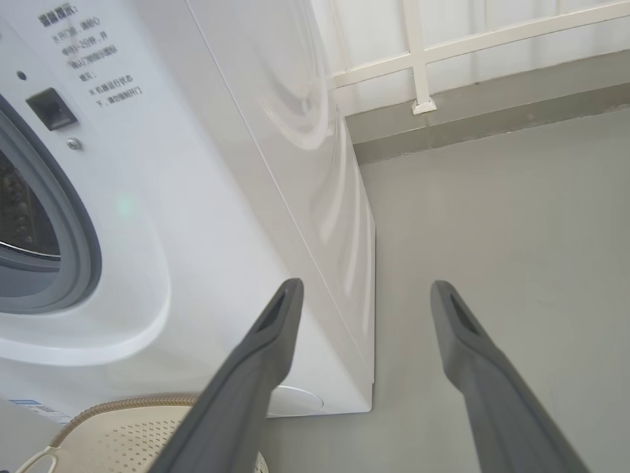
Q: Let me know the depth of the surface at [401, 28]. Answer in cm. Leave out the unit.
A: 86.2
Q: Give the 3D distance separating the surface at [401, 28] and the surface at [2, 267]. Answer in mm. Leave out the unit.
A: 962
